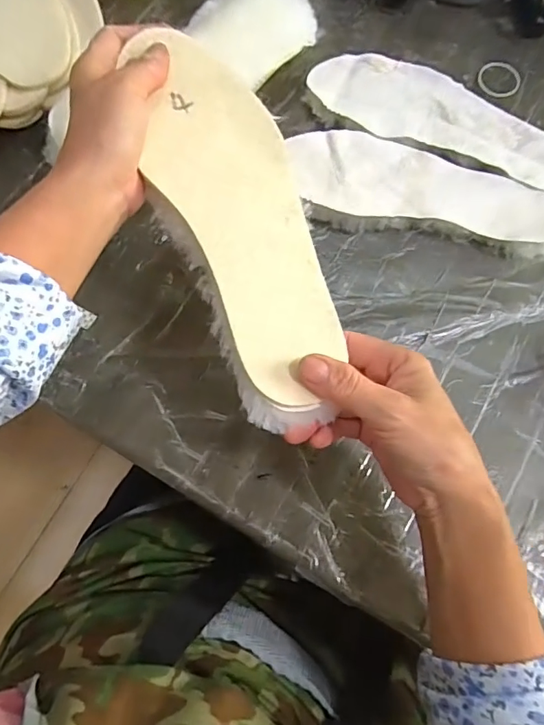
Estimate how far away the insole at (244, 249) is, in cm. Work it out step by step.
Edge pixels: (171, 28), (296, 426)
Physical size ≈ 25.3 cm
Apparent size = sqrt((296 - 171)^2 + (426 - 28)^2) = 417 px
Focal length ≈ 490 px
Depth = focal length * physical size / apparent size = 490 * 25.3 / 417 = 29.7 cm
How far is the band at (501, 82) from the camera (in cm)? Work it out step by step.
Edge pixels: (476, 80), (521, 80)
Physical size ≈ 4.6 cm
Apparent size = 521 - 476 = 45 px
Depth = focal length * physical size / apparent size = 490 * 4.6 / 45 = 50.1 cm
